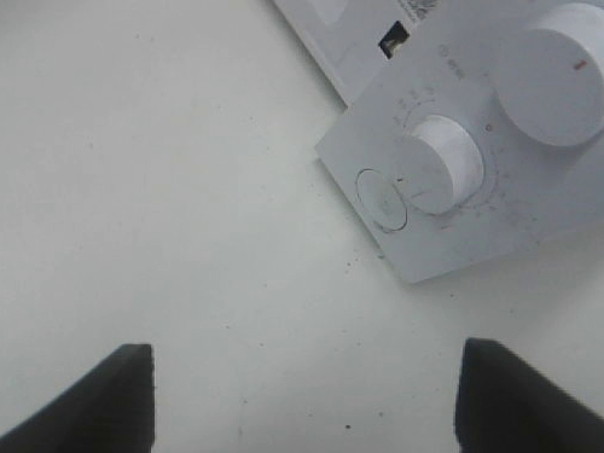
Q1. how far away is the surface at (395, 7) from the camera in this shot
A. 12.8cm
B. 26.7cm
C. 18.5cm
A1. B.

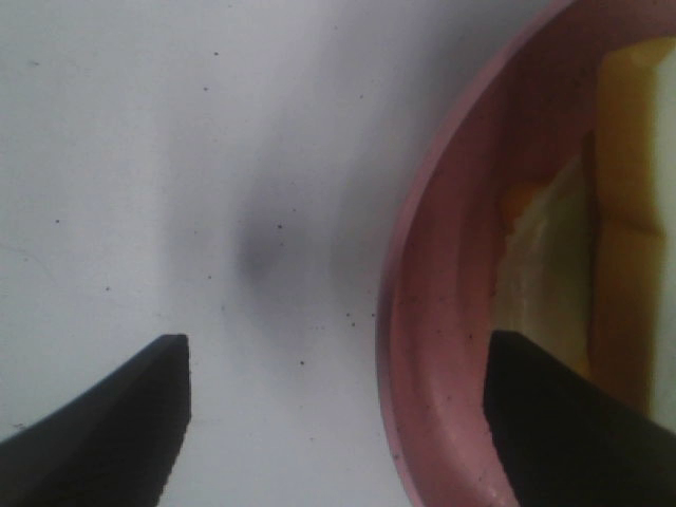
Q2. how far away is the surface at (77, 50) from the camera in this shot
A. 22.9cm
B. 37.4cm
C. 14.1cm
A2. C.

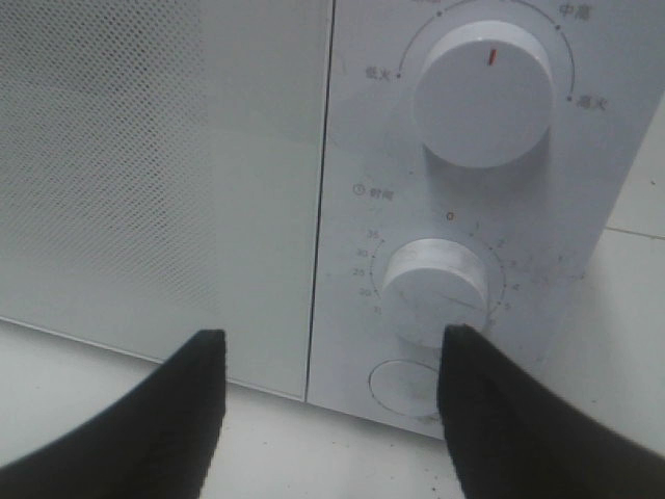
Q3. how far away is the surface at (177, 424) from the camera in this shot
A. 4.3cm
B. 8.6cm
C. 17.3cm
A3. B.

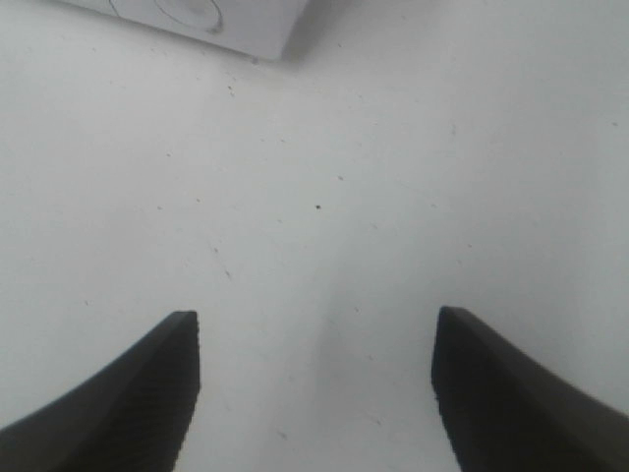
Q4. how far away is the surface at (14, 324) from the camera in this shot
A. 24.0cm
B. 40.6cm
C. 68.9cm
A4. A.

